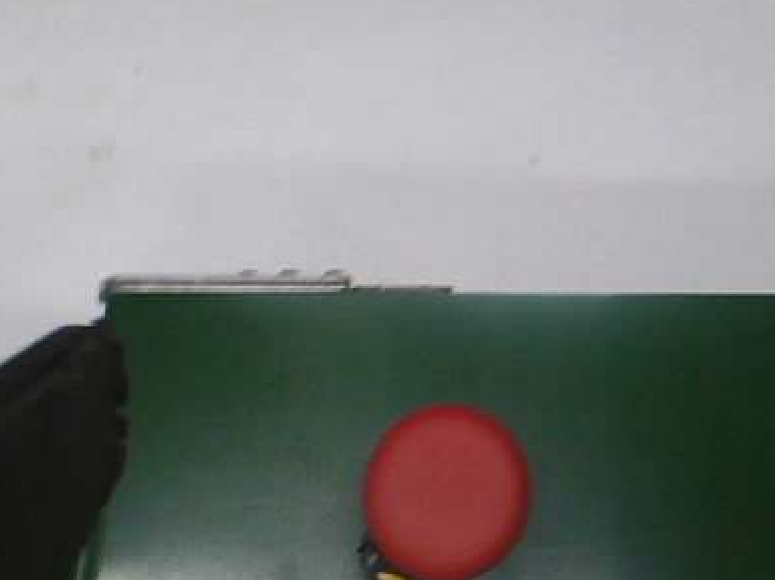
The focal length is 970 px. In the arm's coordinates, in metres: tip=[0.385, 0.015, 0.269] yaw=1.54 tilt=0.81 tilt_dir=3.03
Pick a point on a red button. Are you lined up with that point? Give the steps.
Red button: pixel (448, 494)
Going straight down, the gripper lands at: (398, 544)
Offset right in the picture ≈ 0.012 m
Offset up in the picture ≈ 0.011 m
Picture right, in the arm's axes = (cos(yaw), sin(yaw)) = (cos(1.54), sin(1.54)) = (0.031, 1.000)
Picture up, in the arm's axes = (-sin(yaw), cos(yaw)) = (-1.000, 0.031)
Move = offset right × picture right + offset up × picture up = 0.012 × (0.031, 1.000) + 0.011 × (-1.000, 0.031) = (-0.011, 0.012) m
New position = tip + move = (0.385, 0.015) + (-0.011, 0.012) = (0.374, 0.027) m
Distance to move = √((-0.011)² + 0.012²) = 0.016 m
Lined up (within 0.02 m)? 0.016 < 0.02, so yes
